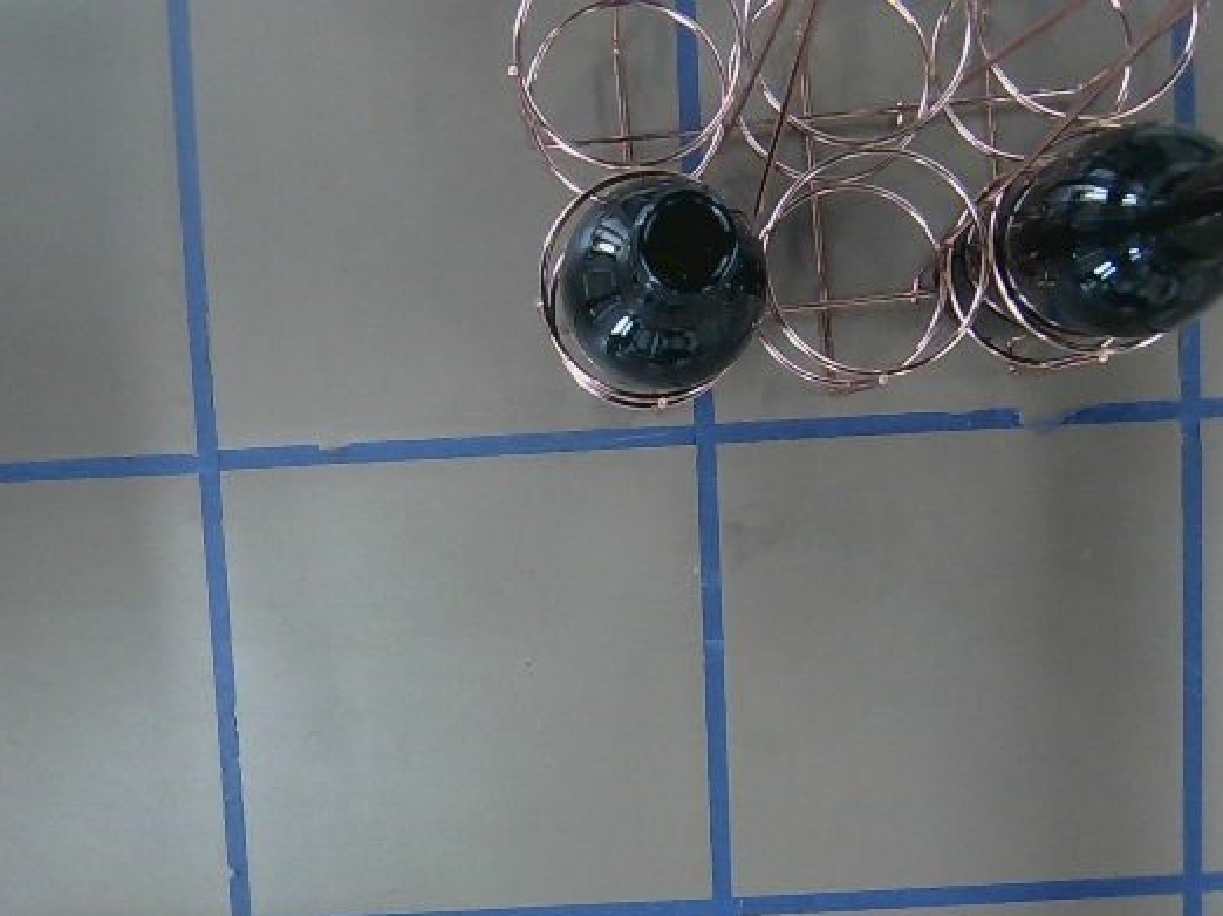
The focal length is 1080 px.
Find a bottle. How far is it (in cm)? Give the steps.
Pixel: (1135, 228)
Edges: (1178, 127), (1178, 324)
Size in pixels = 324 - 127 = 197 px
Physical size ≈ 6.4 cm
Distance = focal length · physical size / size in pixels = 1080 · 6.4 / 197 = 35.1 cm
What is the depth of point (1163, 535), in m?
0.533
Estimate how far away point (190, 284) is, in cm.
52.5
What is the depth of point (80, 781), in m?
0.545
